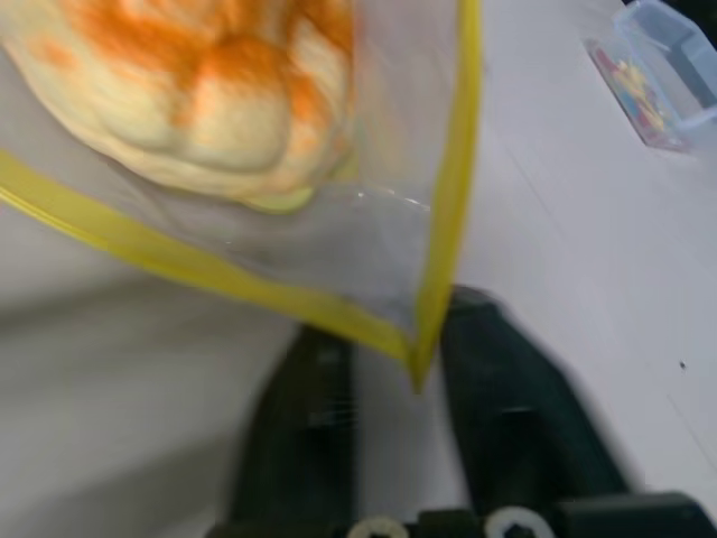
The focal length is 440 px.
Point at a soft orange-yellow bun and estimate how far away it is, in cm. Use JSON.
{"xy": [217, 98], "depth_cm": 7.4}
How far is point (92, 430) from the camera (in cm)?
7.9
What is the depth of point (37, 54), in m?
0.072
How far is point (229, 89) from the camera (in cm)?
7.4
